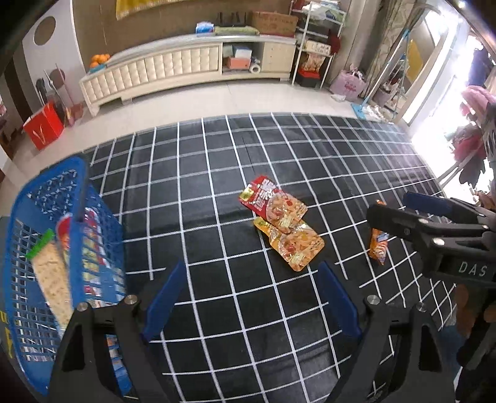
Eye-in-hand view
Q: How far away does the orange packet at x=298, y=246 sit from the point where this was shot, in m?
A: Estimated at 0.241 m.
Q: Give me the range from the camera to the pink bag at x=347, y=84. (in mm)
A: Roughly 1256 mm from the viewpoint.
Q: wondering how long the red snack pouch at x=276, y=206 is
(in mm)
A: 92 mm end to end.
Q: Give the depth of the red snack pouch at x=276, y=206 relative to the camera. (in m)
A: It's 0.265 m away.
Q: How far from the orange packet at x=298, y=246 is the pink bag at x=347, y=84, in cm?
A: Around 171.1 cm.
